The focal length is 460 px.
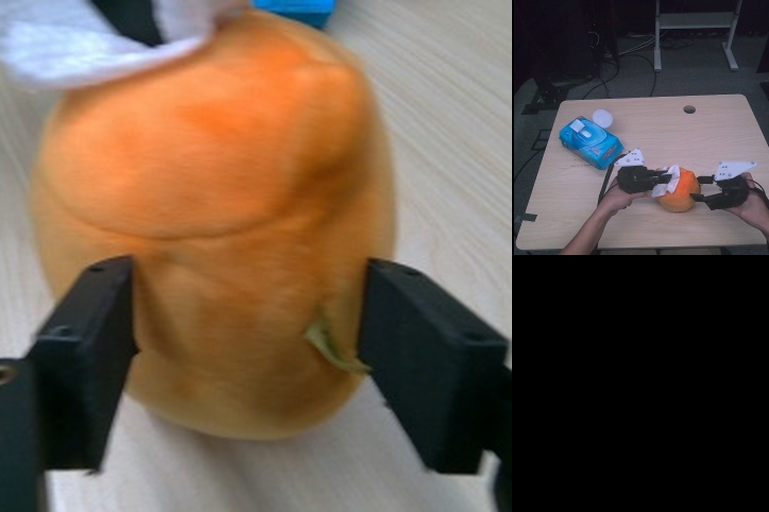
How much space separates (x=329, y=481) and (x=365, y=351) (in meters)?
0.096

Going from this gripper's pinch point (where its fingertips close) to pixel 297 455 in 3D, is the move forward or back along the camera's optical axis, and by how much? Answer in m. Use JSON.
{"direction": "forward", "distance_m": 0.066}

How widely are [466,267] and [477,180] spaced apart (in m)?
0.062

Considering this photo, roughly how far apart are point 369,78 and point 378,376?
0.271m

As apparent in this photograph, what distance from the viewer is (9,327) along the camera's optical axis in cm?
19.9

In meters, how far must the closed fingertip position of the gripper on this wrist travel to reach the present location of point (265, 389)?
0.033

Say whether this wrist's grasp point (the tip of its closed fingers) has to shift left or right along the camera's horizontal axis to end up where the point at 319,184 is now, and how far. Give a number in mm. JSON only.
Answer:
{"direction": "right", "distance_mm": 19}

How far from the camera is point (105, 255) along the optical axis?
0.365ft

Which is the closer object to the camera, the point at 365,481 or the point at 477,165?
the point at 365,481

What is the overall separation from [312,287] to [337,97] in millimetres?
46

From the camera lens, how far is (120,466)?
171 millimetres

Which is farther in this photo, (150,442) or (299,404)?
(150,442)

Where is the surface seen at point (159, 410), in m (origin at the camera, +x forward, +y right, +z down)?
(0.136, -0.029, 0.046)

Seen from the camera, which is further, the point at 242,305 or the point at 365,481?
the point at 365,481

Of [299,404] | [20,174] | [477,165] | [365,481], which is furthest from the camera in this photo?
[477,165]

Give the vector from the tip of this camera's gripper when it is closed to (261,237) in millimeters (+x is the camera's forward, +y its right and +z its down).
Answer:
(2, 5, -13)

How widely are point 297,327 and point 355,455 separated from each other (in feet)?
0.284

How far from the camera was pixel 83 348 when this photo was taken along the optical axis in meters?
0.066

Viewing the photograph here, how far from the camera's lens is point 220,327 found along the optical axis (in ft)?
0.396

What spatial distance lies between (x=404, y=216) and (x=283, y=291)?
154mm

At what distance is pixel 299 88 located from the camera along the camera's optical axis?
0.110 meters

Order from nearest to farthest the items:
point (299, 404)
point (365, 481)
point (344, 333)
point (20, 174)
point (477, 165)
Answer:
point (344, 333) < point (299, 404) < point (365, 481) < point (20, 174) < point (477, 165)

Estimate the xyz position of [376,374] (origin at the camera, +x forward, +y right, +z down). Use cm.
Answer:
(9.8, 2.4, 2.4)

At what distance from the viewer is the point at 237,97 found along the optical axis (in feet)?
0.362

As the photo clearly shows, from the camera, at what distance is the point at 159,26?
0.388ft

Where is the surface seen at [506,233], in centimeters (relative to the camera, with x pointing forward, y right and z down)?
(24.8, 12.5, -1.1)

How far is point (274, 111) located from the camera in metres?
0.109
